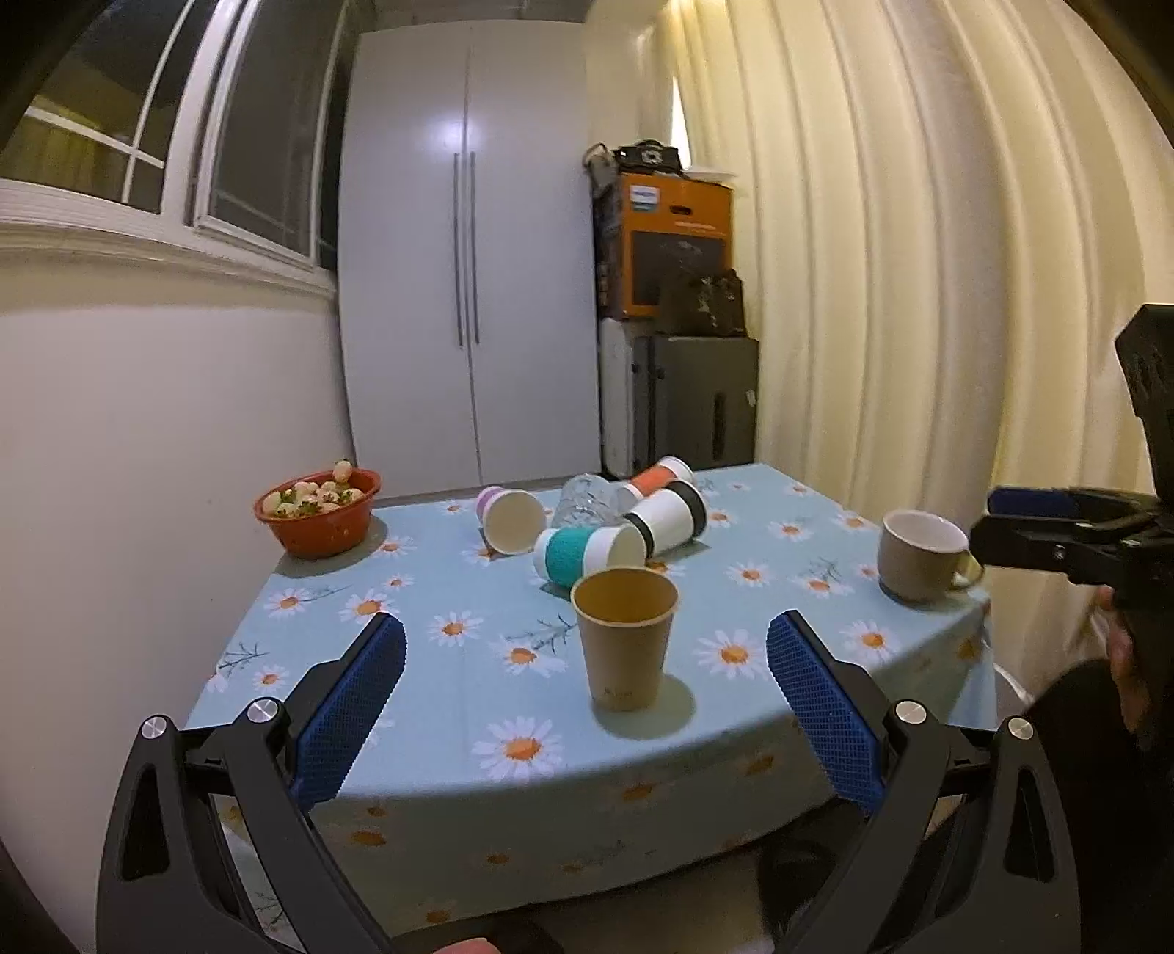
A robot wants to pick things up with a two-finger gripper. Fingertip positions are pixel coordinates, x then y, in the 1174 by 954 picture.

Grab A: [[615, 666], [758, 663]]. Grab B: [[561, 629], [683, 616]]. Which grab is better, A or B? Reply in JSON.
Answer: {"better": "B", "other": "finger_hits_object"}

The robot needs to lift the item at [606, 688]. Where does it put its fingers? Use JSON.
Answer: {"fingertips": [[559, 627], [691, 628]]}

